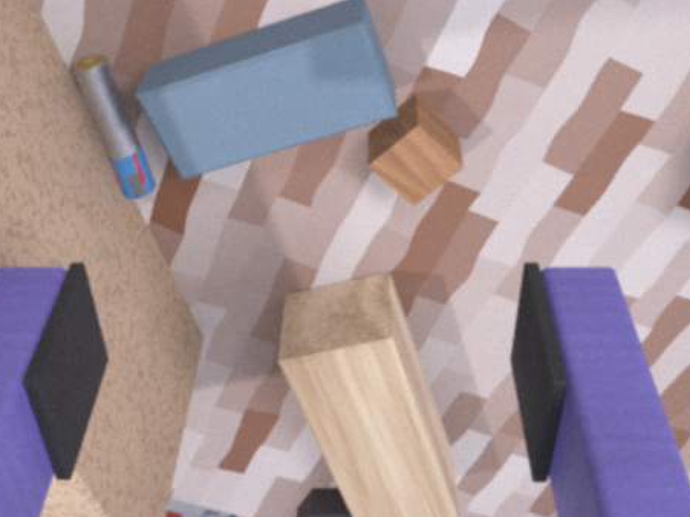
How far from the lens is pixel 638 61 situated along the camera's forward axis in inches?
9.82

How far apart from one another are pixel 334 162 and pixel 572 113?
0.073 metres

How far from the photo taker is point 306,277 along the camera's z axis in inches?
11.82

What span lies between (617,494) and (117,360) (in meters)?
0.168

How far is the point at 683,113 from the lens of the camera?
0.259m

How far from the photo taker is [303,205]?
28.2 cm

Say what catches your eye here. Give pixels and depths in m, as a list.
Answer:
- battery (113,126): 0.254 m
- cube (413,150): 0.246 m
- block (270,89): 0.233 m

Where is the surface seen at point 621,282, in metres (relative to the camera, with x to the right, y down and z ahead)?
(0.094, 0.008, 0.299)

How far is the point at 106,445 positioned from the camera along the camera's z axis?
231mm

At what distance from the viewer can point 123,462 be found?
0.781 feet

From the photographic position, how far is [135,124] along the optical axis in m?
0.265

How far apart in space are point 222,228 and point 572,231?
0.115m

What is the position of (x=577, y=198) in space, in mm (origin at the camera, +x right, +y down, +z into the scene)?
(74, -19, 278)

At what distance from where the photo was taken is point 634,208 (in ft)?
0.919

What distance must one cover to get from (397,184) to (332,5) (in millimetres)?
53
